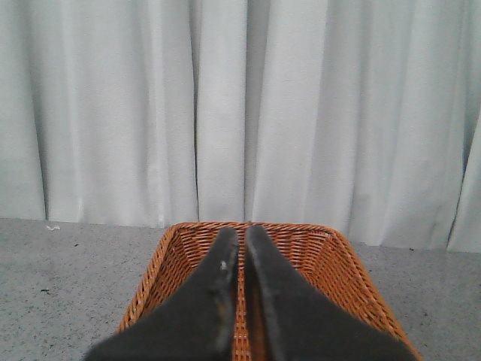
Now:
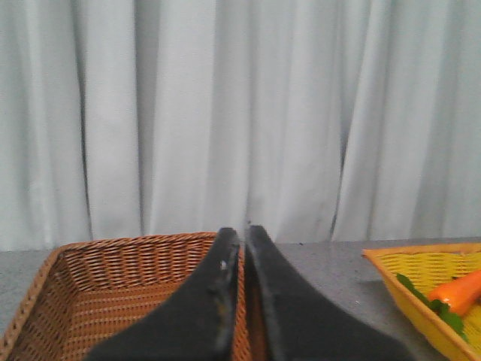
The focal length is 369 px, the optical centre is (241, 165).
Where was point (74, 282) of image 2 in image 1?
[187, 258]
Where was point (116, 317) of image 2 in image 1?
hidden
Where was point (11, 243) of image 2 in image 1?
[130, 219]
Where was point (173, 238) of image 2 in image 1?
[278, 227]
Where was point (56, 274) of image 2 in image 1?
[173, 249]
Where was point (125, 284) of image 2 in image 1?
hidden
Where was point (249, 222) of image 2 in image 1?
[353, 220]
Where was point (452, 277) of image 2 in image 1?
out of view
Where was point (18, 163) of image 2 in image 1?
[140, 147]
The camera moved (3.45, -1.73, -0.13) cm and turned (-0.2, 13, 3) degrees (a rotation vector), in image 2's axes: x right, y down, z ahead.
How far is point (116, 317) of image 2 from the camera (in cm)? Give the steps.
In image 1: hidden, so can't triangulate
Depth ≈ 44.0 cm
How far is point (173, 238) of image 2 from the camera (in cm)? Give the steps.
In image 1: (278, 227)
Lens distortion: small
Without the rotation = (278, 227) rotated by (0.2, -13, -3) degrees = (197, 226)
Shift in x = 197 − 173 = 24 px
Pixels from centre = 197 − 241 = -44 px
Depth = (focal length × move right − pixels from centre × move ahead) ÷ shift = (369 × 3.45 − (-44) × (-0.13)) ÷ 24 = (1273.05 − 5.72) ÷ 24 = 1267.33 ÷ 24 = 52.8 cm
